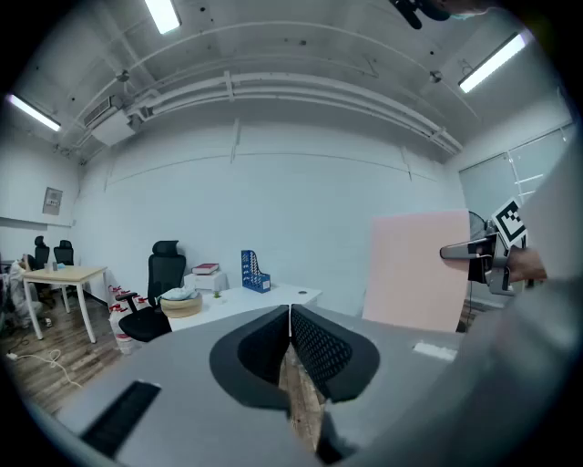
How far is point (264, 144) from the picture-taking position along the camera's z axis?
146.6 cm

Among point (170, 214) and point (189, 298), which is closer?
point (189, 298)

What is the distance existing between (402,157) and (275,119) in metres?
1.94

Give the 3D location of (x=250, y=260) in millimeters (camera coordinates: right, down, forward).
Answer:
(-346, 220, 1140)

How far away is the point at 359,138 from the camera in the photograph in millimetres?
1573

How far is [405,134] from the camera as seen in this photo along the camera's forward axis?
166.3 cm

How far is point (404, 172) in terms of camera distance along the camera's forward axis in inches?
62.89

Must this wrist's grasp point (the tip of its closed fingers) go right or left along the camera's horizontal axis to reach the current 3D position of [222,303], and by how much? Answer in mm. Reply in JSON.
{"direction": "left", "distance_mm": 439}

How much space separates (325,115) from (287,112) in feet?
1.77

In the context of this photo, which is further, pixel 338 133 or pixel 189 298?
pixel 338 133

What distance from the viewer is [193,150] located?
1.40 m

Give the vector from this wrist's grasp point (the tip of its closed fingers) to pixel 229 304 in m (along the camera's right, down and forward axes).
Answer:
(-0.394, 0.377, 0.649)

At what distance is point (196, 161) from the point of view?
138.9 cm

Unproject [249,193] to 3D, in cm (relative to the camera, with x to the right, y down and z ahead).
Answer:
(-45.6, -44.1, 141.7)

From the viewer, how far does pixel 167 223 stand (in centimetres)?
132.3

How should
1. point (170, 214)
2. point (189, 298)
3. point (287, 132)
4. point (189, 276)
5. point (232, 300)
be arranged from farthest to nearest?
point (287, 132) → point (170, 214) → point (189, 276) → point (232, 300) → point (189, 298)

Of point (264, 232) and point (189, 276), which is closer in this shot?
point (189, 276)

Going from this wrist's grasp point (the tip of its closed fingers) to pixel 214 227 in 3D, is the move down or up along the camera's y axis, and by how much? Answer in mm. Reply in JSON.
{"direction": "up", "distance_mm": 130}

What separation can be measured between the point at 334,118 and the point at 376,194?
1.24 metres

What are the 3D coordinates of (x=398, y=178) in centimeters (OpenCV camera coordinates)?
(150.7, -79.6, 158.0)

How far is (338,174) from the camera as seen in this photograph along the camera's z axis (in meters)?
1.50

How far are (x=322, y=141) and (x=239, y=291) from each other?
6.169ft

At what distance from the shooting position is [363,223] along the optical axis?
4.914 ft

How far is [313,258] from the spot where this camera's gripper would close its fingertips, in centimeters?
135.7

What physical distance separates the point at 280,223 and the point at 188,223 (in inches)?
41.46

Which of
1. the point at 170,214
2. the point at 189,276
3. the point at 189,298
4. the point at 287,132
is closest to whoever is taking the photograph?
the point at 189,298

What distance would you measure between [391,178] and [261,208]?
174.9 centimetres
